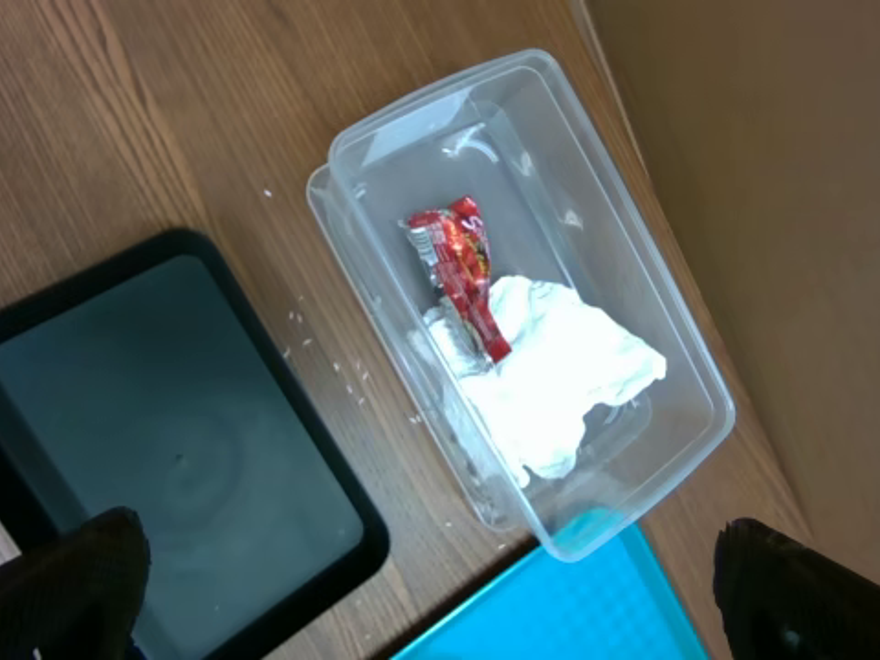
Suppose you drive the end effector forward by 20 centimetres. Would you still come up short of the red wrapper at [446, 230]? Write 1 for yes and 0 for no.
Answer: 1
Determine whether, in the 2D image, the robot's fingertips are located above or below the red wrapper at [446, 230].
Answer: below
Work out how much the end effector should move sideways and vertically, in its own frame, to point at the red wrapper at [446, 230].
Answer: 0.8 centimetres to the right, 6.4 centimetres down
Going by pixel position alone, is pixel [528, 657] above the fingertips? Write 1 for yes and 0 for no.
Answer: 0
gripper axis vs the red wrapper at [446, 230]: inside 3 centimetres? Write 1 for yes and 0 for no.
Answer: 0
